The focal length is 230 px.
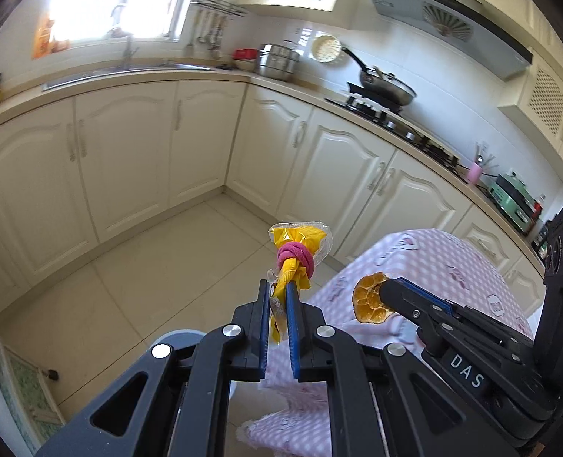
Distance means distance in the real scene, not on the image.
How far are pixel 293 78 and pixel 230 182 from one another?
893mm

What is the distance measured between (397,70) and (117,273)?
1903 mm

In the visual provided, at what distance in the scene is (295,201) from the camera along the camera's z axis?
3.989 ft

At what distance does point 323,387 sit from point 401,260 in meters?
0.218

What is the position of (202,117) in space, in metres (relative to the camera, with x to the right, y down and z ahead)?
(-0.369, -0.522, 0.943)

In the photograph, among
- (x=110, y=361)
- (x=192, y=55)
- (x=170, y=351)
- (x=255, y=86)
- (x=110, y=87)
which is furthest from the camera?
(x=192, y=55)

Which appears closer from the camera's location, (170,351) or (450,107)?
(170,351)

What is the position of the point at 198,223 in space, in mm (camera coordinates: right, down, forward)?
(-462, -27, 1218)

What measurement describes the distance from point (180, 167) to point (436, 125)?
58.72 inches

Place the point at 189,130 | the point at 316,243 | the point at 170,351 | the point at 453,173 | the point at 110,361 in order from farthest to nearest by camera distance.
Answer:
the point at 189,130
the point at 453,173
the point at 110,361
the point at 316,243
the point at 170,351

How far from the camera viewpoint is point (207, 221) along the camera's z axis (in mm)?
1254

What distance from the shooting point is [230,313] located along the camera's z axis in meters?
0.895

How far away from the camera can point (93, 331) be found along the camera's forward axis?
59.5 centimetres

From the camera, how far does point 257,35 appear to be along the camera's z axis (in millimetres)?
1341

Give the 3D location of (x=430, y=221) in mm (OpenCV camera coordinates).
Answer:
(652, -34, 846)

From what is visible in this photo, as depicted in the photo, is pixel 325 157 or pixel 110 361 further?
pixel 325 157

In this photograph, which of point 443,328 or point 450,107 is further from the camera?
point 450,107

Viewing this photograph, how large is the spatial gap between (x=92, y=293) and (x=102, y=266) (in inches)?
5.90

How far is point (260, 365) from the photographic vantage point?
6.7 cm

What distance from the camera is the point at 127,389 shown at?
0.044 m

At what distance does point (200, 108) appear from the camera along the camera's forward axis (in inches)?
35.24

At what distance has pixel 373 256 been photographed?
0.397m

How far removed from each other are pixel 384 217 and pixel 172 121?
102.4 cm
